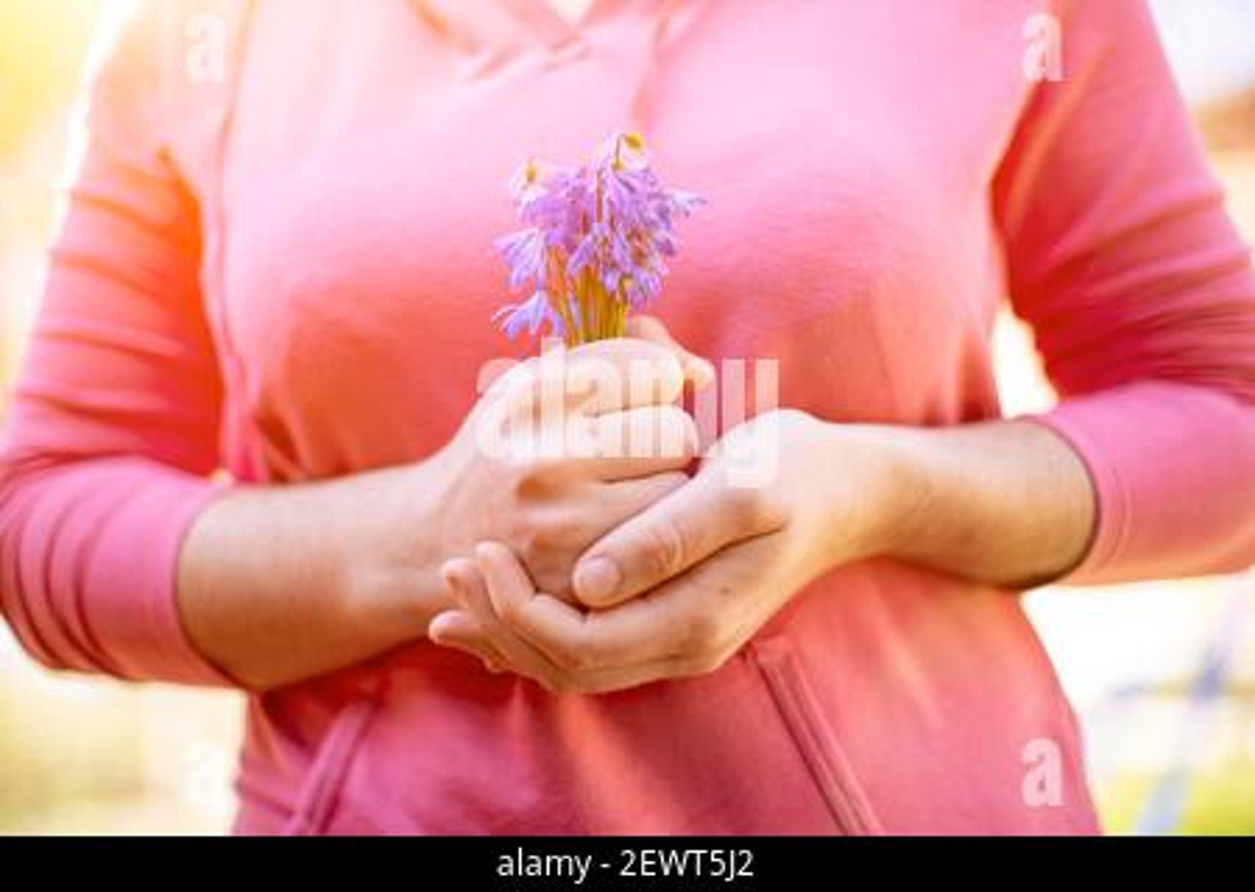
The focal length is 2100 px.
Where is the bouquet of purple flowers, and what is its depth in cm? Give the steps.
Location: (589, 243)
Edges: (531, 333), (645, 149)
Size in the image = √((645 - 531)² + (333 - 149)²) = 216 px
Real size ≈ 7.2 cm
Distance from the camera = focal length · real size / size in the image = 2100 · 7.2 / 216 = 70.0 cm
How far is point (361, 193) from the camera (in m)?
0.762
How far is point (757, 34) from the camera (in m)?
0.768
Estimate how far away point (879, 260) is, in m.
0.738
